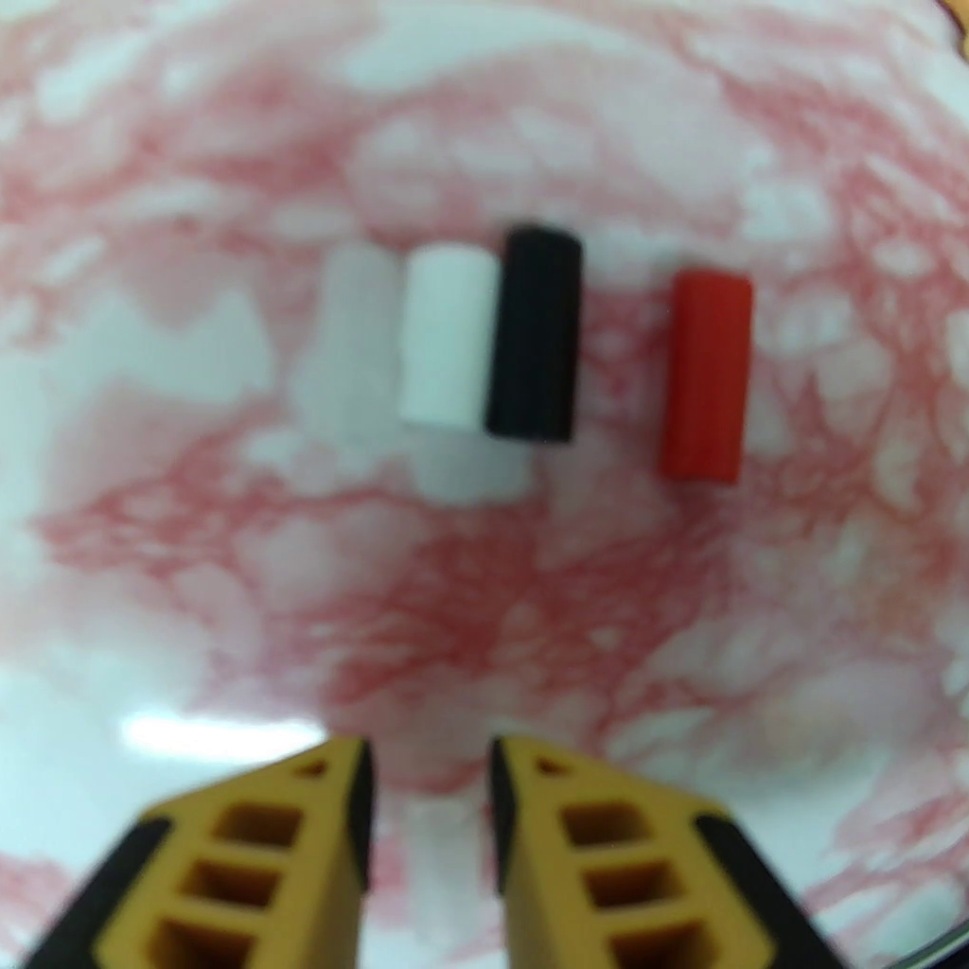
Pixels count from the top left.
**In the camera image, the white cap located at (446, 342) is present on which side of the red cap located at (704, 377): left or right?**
Left.

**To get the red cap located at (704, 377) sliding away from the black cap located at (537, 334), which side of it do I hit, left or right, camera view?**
Left.

